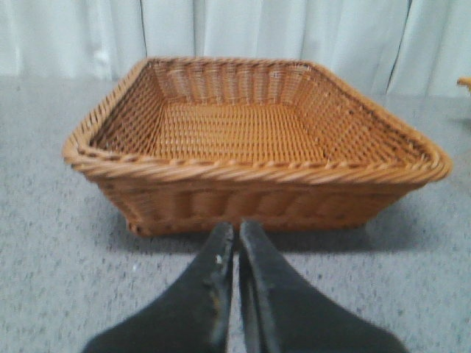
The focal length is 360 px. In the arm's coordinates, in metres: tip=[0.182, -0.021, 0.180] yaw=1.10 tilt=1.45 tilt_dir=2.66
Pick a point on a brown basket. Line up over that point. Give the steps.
Brown basket: at (196, 143)
Spot straight below the gripper: below the picture
Error right in the picture: about -0.030 m
Error up in the picture: about 0.251 m
Picture right, in the arm's axes = (cos(yaw), sin(yaw)) = (cos(1.10), sin(1.10)) = (0.454, 0.891)
Picture up, in the arm's axes = (-sin(yaw), cos(yaw)) = (-0.891, 0.454)
Move = error right * picture right + error up * picture up = -0.030 * (0.454, 0.891) + 0.251 * (-0.891, 0.454) = (-0.237, 0.087) m
Target = tip + move = (0.182, -0.021) + (-0.237, 0.087) = (-0.055, 0.066) m
Distance to move = sqrt((-0.237)^2 + 0.087^2) = 0.252 m
Lined up already (within 0.02 m)? 0.252 >= 0.02, so no
